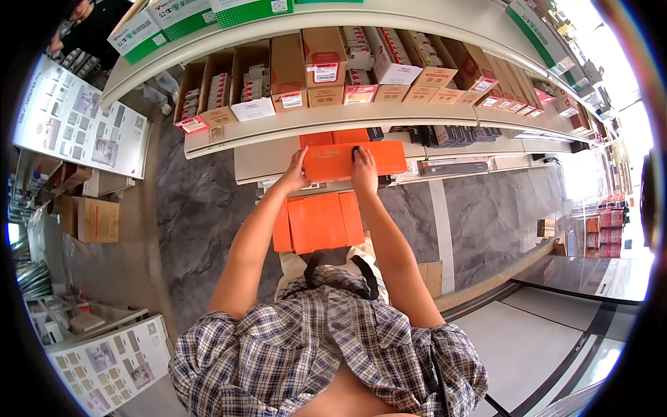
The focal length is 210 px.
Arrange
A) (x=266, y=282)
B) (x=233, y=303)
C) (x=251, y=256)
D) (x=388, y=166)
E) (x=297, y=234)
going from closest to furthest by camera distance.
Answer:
(x=233, y=303) < (x=251, y=256) < (x=388, y=166) < (x=297, y=234) < (x=266, y=282)

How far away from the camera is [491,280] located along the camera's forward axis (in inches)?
57.57

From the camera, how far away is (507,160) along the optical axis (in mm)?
1504

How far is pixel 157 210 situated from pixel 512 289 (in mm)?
3377

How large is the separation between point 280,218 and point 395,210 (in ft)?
2.66

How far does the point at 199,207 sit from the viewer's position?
1.43 metres

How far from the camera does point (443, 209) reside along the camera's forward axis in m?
1.52

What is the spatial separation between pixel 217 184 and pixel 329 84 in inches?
52.39

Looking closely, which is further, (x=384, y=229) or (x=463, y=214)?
(x=463, y=214)

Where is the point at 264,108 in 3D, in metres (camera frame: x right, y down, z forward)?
(-0.163, -0.221, 0.457)

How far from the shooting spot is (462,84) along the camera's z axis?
0.47m

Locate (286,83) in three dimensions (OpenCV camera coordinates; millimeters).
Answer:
(-104, -265, 422)

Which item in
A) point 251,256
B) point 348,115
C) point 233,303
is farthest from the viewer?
point 348,115

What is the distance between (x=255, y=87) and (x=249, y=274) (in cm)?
41.1

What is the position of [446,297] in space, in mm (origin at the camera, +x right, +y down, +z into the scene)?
(948, 802, 1458)

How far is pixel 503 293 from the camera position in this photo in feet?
4.62

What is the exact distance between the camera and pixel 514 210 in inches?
64.61

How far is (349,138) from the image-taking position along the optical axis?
2.267 ft

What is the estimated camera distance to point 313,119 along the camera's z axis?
0.52m

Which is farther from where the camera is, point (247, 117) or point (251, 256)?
point (247, 117)

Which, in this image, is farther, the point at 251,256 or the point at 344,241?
the point at 344,241

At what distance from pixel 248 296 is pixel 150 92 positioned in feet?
6.90

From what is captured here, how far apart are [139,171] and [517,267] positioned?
12.665 ft
